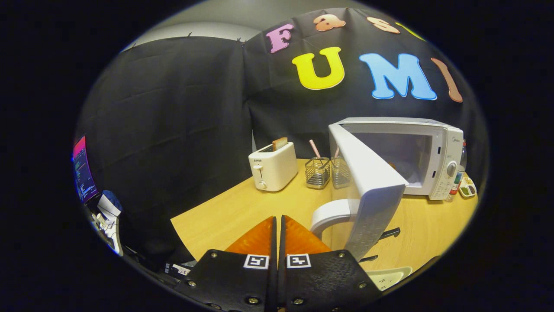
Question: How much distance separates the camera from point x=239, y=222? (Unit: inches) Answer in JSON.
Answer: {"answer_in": 14}

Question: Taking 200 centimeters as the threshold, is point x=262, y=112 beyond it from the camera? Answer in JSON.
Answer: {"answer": false}

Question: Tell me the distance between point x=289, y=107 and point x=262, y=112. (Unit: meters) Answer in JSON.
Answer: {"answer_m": 0.23}

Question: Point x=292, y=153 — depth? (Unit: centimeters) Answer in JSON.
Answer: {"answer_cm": 56}

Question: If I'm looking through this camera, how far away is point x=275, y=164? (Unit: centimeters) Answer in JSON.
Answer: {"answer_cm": 47}

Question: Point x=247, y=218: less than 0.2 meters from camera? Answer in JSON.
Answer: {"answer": false}

